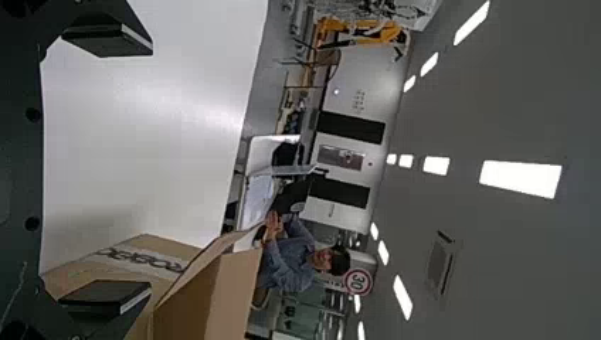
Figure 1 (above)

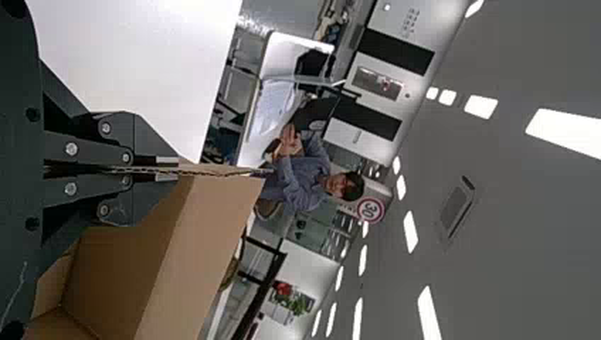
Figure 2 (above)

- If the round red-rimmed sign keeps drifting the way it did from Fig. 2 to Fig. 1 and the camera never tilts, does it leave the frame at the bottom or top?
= bottom
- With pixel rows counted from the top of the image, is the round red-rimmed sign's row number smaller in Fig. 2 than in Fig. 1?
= yes
